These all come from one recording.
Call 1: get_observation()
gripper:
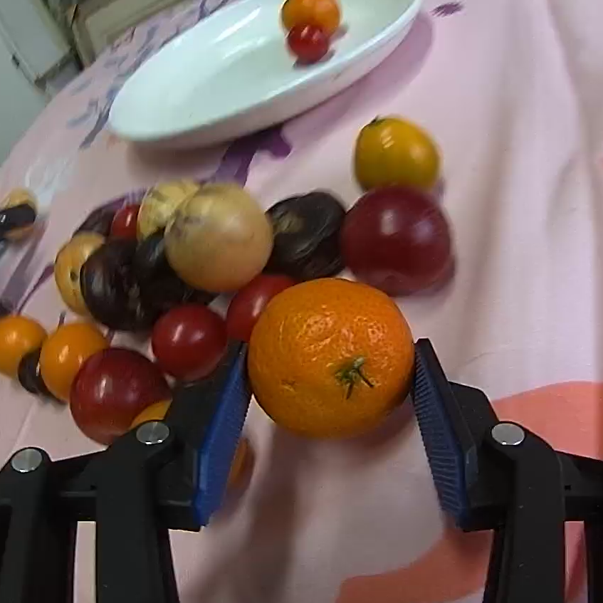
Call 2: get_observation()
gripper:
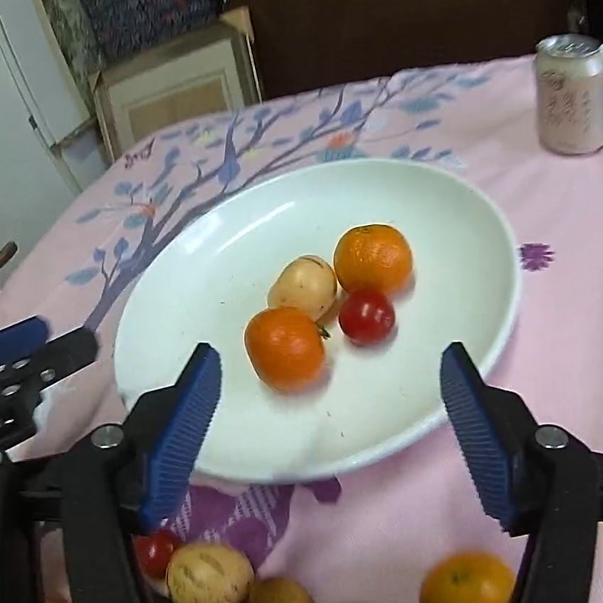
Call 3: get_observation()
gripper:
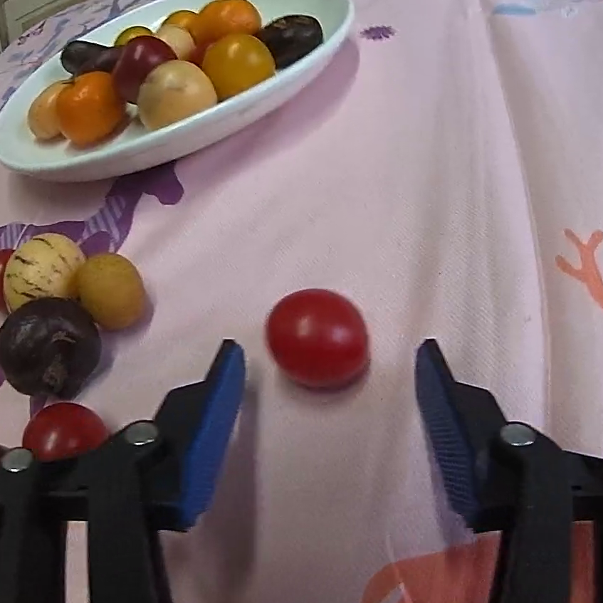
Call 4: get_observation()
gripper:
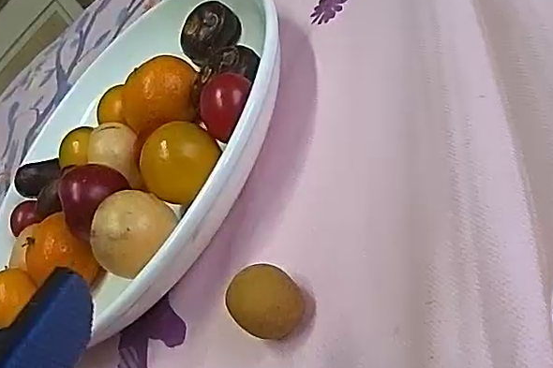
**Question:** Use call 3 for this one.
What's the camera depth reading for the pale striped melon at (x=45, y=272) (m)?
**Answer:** 0.139

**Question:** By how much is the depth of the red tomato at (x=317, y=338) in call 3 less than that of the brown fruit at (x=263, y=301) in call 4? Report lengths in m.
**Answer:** 0.072

